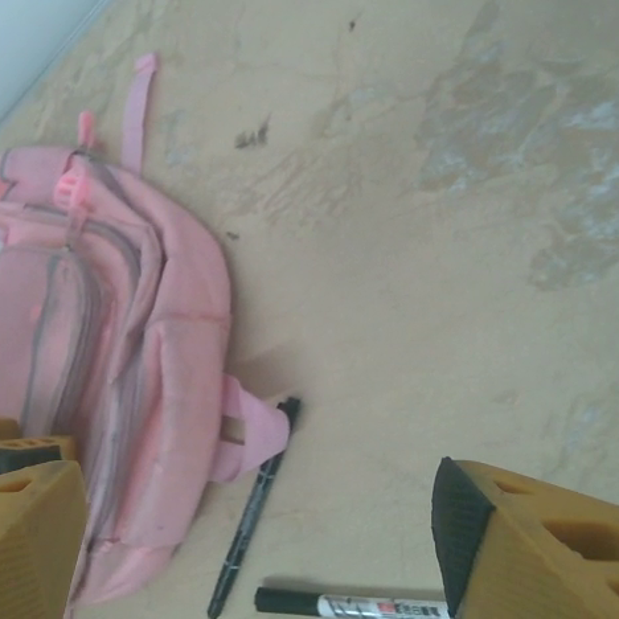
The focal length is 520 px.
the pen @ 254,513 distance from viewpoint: 30.9 cm
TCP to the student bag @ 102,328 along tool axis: 22.4 cm
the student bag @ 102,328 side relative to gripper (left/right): left
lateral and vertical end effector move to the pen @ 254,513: left 0.4 cm, down 18.1 cm
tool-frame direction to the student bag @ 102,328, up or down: down
